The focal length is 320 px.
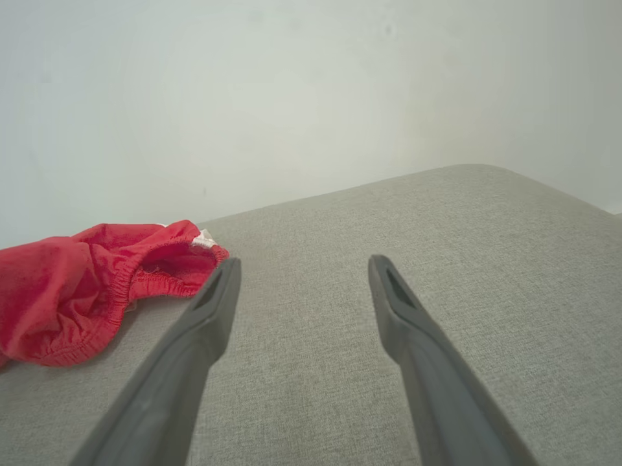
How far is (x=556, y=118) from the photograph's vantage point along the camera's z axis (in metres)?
0.648

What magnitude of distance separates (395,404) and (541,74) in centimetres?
71.5

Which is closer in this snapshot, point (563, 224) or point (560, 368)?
point (560, 368)

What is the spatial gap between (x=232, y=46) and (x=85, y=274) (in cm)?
46.2

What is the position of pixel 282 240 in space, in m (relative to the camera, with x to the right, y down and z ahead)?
(-0.032, 0.009, 0.362)

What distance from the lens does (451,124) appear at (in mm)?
637

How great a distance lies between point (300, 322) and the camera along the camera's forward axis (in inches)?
9.57

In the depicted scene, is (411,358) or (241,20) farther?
(241,20)

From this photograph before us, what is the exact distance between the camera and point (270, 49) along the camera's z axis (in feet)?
1.842

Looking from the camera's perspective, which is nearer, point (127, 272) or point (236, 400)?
point (236, 400)

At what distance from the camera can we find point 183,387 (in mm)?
66

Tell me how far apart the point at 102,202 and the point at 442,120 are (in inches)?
27.08

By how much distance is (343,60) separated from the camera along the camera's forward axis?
57.8cm

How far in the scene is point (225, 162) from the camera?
2.053 feet

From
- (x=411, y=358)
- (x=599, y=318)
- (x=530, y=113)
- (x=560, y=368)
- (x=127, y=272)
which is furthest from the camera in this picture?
(x=530, y=113)

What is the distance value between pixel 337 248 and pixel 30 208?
0.655 metres

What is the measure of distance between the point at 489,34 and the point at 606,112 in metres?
0.323

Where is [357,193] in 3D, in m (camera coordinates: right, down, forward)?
(0.069, -0.058, 0.474)

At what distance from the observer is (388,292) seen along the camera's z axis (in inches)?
3.60

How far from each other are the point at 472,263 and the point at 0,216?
83.8 cm

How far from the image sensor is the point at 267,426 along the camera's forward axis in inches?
7.08

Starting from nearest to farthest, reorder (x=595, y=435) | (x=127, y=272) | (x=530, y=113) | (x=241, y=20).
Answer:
(x=595, y=435)
(x=127, y=272)
(x=241, y=20)
(x=530, y=113)

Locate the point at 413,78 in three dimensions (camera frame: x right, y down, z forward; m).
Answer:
(0.187, -0.283, 0.600)
